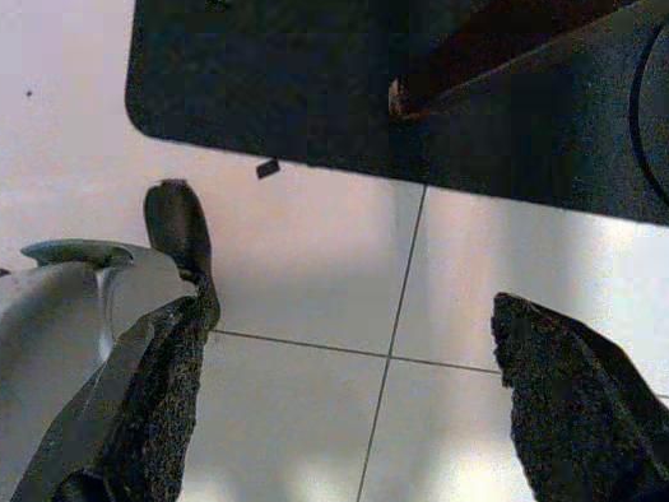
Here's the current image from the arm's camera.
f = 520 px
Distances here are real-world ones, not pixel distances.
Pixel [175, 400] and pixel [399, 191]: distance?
61 centimeters
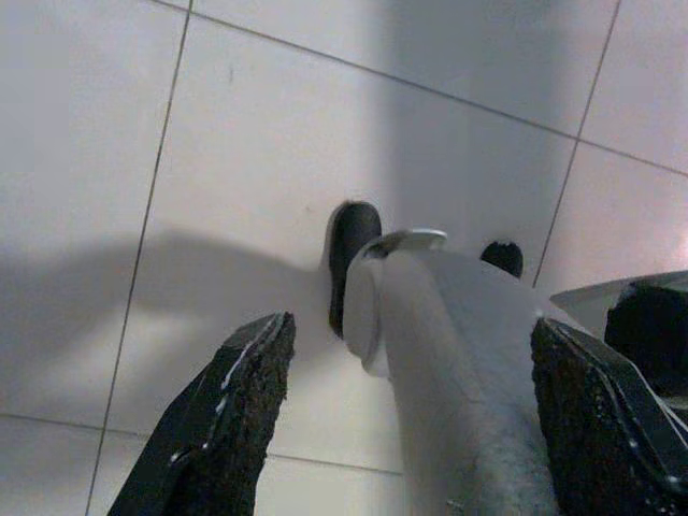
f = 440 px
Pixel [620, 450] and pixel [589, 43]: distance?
76 centimeters
